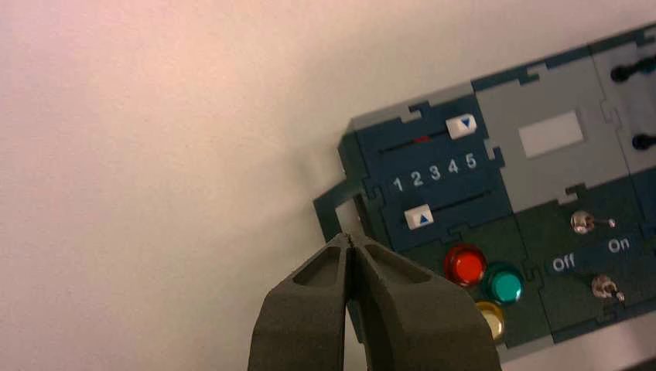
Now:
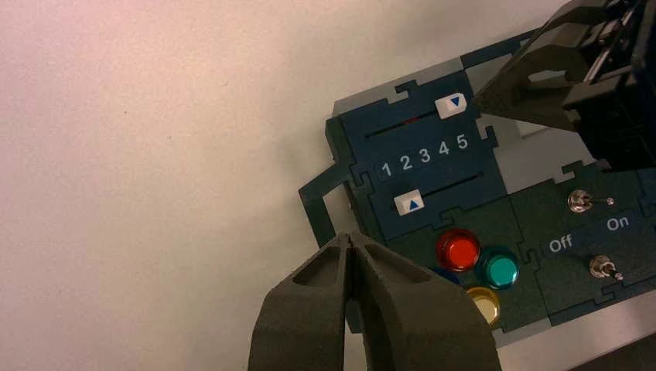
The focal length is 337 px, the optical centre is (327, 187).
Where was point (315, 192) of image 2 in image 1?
[328, 204]
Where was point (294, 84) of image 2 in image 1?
[309, 100]
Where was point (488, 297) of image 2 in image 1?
[493, 312]
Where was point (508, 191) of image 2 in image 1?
[514, 209]
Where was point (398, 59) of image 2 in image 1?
[409, 80]
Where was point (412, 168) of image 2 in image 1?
[423, 184]
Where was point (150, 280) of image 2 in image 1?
[159, 285]
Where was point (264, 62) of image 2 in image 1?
[281, 78]
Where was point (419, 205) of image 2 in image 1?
[429, 220]
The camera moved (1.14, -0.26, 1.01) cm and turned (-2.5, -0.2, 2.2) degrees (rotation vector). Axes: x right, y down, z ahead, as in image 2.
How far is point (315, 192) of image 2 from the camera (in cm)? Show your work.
Match in image 1: (328, 204)
Lens distortion: small
Corrected for the turn = (328, 204) rotated by (2.5, 0.2, -2.2) degrees = (330, 189)
Disparity in x = 330 - 315 = 15 px
Pixels from centre = 330 - 327 = 3 px
Depth = (focal length * move right - pixels from centre * move ahead) / disparity = (337 * 1.14 - 3 * 1.01) / 15 = (384.18 - 3.03) / 15 = 381.15 / 15 = 25.4 cm
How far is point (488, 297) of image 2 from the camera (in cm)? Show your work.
Match in image 1: (493, 312)
Lens distortion: small
Corrected for the turn = (493, 312) rotated by (2.5, 0.2, -2.2) degrees = (496, 289)
Disparity in x = 496 - 488 = 8 px, too small to triangulate
Depth by eye ~ 24.9 cm
